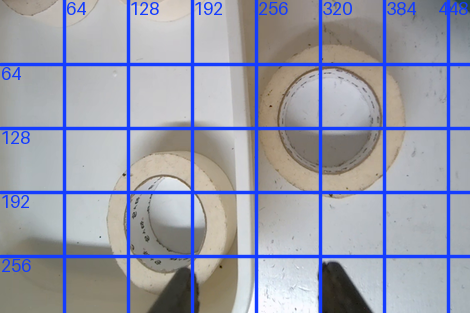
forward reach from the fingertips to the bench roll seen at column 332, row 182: 11.9 centimetres
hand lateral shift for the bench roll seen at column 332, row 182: Right 6.3 centimetres
